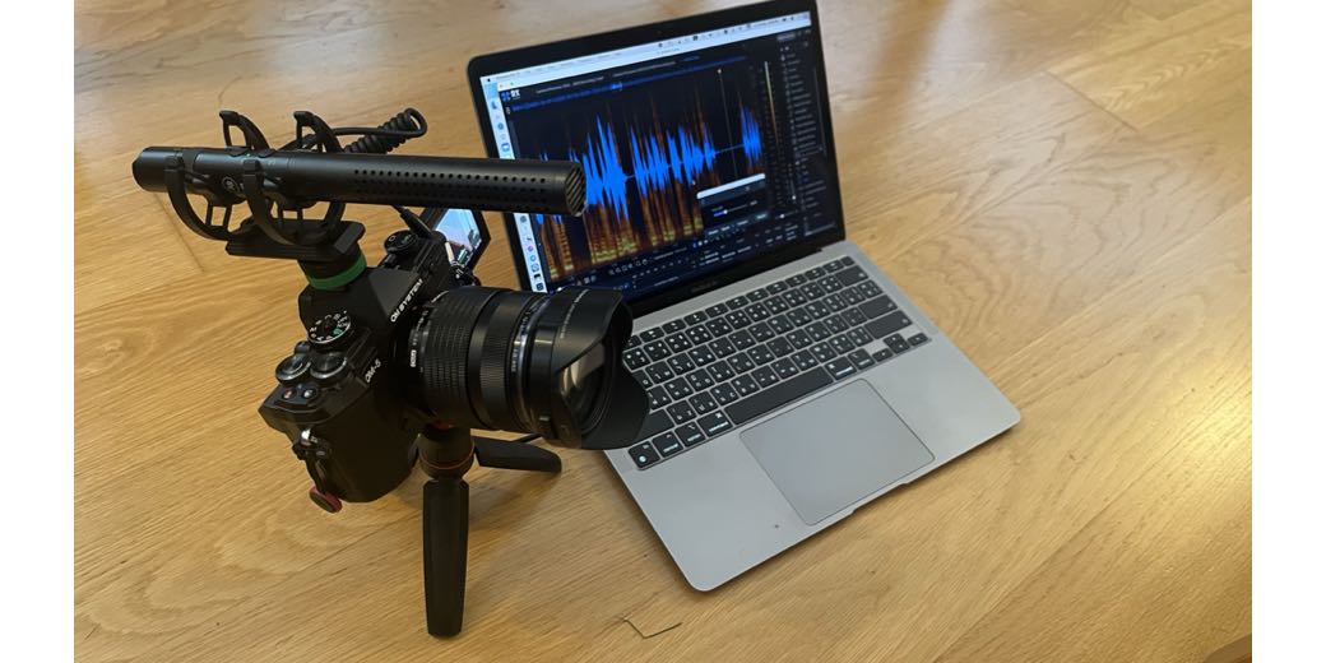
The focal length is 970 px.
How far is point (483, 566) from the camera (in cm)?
63.4
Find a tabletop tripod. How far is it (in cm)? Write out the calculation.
Position in the image: (454, 510)
Edges: (430, 633), (480, 439)
Size in the image = √((480 - 430)² + (633 - 439)²) = 200 px
Real size ≈ 12.5 cm
Distance = focal length · real size / size in the image = 970 · 12.5 / 200 = 60.6 cm
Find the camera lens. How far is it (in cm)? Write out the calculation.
Position in the image: (528, 364)
Edges: (408, 339), (641, 390)
Size in the image = √((641 - 408)² + (390 - 339)²) = 239 px
Real size ≈ 13.2 cm
Distance = focal length · real size / size in the image = 970 · 13.2 / 239 = 53.6 cm
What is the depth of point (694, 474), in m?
0.668
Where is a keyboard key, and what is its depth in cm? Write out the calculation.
Position in the image: (777, 395)
Edges: (728, 417), (828, 374)
Size in the image = √((828 - 728)² + (417 - 374)²) = 109 px
Real size ≈ 8.1 cm
Distance = focal length · real size / size in the image = 970 · 8.1 / 109 = 72.1 cm
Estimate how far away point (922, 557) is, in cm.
65.6
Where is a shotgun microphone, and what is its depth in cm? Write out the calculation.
Position in the image: (367, 179)
Edges: (137, 167), (583, 188)
Size in the image = √((583 - 137)² + (188 - 167)²) = 446 px
Real size ≈ 21.1 cm
Distance = focal length · real size / size in the image = 970 · 21.1 / 446 = 45.9 cm
